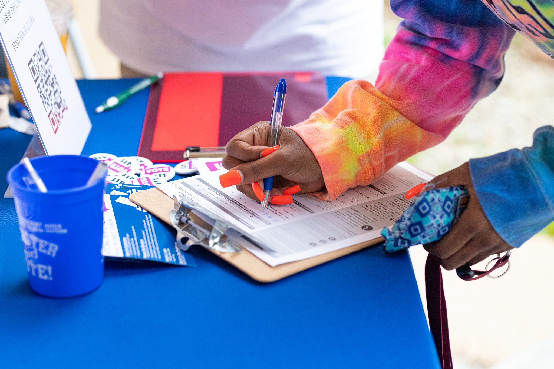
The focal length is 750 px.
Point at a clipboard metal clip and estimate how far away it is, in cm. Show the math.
Position in the image: (200, 232)
Edge pixels: (169, 215), (239, 252)
Span in the image = sqrt((239 - 169)^2 + (252 - 215)^2) = 79 px
Physical span ≈ 7.9 cm
Depth = focal length * physical span / span in the image = 750 * 7.9 / 79 = 75.0 cm
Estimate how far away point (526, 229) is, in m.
0.720
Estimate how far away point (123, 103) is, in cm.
103.8
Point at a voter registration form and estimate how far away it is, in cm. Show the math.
Position in the image: (303, 215)
Edge pixels: (159, 188), (405, 208)
Span in the image = sqrt((405 - 159)^2 + (208 - 188)^2) = 247 px
Physical span ≈ 26.2 cm
Depth = focal length * physical span / span in the image = 750 * 26.2 / 247 = 79.6 cm
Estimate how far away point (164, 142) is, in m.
0.937
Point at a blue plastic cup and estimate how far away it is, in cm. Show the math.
Position in the image: (60, 224)
Edge pixels: (53, 156), (68, 296)
Span in the image = sqrt((68 - 53)^2 + (296 - 156)^2) = 141 px
Physical span ≈ 12.3 cm
Depth = focal length * physical span / span in the image = 750 * 12.3 / 141 = 65.4 cm
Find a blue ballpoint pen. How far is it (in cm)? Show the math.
Position in the image: (274, 132)
Edge pixels: (264, 207), (282, 78)
Span in the image = sqrt((282 - 264)^2 + (207 - 78)^2) = 130 px
Physical span ≈ 14.1 cm
Depth = focal length * physical span / span in the image = 750 * 14.1 / 130 = 81.3 cm
